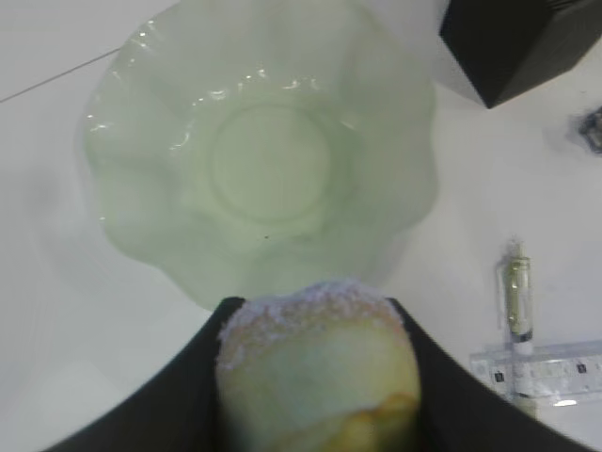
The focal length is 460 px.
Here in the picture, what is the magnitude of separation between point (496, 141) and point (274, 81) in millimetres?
166

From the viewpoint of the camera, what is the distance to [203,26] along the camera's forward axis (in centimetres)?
31.6

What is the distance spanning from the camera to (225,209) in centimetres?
32.8

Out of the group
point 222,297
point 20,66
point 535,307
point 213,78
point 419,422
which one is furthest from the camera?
point 20,66

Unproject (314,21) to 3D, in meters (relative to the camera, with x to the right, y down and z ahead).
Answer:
(0.009, -0.129, 0.317)

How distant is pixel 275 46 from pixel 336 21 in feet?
0.152

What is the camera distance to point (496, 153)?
0.331 meters

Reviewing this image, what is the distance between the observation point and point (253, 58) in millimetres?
335

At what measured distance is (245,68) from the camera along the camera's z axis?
1.107 ft

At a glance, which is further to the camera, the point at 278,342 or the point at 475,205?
the point at 475,205

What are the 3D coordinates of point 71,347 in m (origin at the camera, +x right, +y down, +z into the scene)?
(-0.155, 0.092, 0.313)

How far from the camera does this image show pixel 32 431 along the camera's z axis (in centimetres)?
30.1

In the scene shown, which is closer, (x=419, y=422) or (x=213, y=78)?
(x=419, y=422)

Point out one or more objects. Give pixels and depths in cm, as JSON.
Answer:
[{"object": "bread", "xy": [314, 362], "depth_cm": 7.8}, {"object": "plate", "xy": [269, 170], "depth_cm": 33.1}]

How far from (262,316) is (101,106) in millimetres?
256

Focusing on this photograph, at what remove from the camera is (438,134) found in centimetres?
33.8

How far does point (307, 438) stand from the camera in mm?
72

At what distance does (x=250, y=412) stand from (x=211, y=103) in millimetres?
292
